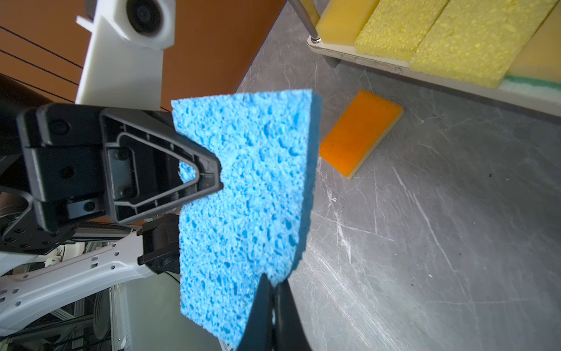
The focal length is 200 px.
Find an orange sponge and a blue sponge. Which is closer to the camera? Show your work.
Orange sponge: at (371, 116), depth ≈ 28.3 cm
Blue sponge: at (244, 228), depth ≈ 9.1 cm
Depths: 9.1 < 28.3
Closer: blue sponge
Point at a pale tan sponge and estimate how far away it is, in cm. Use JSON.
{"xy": [480, 33], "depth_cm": 18.0}
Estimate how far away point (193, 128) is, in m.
0.102
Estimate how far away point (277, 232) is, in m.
0.083
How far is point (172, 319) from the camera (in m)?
0.474
